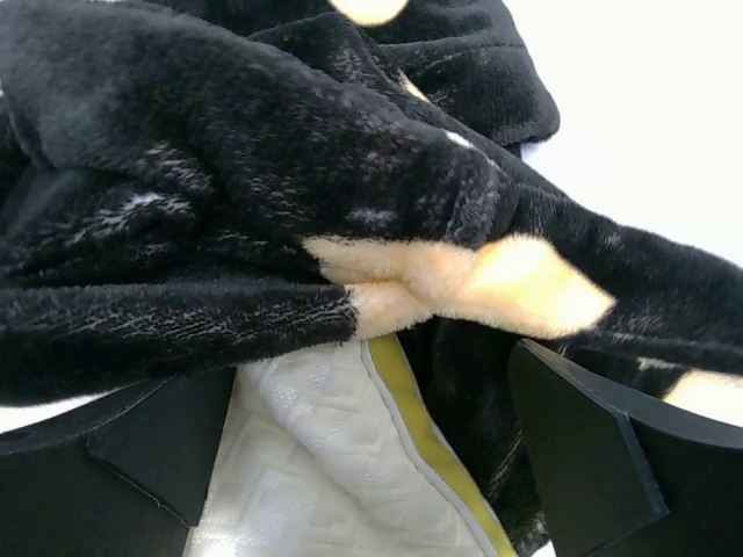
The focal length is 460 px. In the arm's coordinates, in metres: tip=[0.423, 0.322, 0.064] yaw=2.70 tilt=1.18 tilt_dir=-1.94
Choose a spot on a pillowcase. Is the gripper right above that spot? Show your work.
Pillowcase: at (232, 139)
Where the gripper would land: (371, 353)
Offset right in the picture ≈ -0.017 m
Offset up in the picture ≈ 0.036 m
Picture right, in the arm's axes = (cos(yaw), sin(yaw)) = (cos(2.70), sin(2.70)) = (-0.904, 0.427)
Picture up, in the arm's axes = (-sin(yaw), cos(yaw)) = (-0.427, -0.904)
Move = offset right × picture right + offset up × picture up = -0.017 × (-0.904, 0.427) + 0.036 × (-0.427, -0.904) = (0.000, -0.040) m
Goal = tip + move = (0.423, 0.322) + (0.000, -0.040) = (0.423, 0.282) m
Length of the move = √(0.000² + (-0.040)²) = 0.040 m
Lined up (within 0.02 m)? 0.040 ≥ 0.02, so no
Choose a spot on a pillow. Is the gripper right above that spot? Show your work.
Pillow: at (308, 464)
Where the gripper would land: (371, 353)
Offset right in the picture ≈ -0.015 m
Offset up in the picture ≈ -0.033 m
Picture right, in the arm's axes = (cos(yaw), sin(yaw)) = (cos(2.70), sin(2.70)) = (-0.904, 0.427)
Picture up, in the arm's axes = (-sin(yaw), cos(yaw)) = (-0.427, -0.904)
Move = offset right × picture right + offset up × picture up = -0.015 × (-0.904, 0.427) + (-0.033) × (-0.427, -0.904) = (0.028, 0.023) m
Goal = tip + move = (0.423, 0.322) + (0.028, 0.023) = (0.451, 0.345) m
Length of the move = √(0.028² + 0.023²) = 0.036 m
Lined up (within 0.02 m)? 0.036 ≥ 0.02, so no
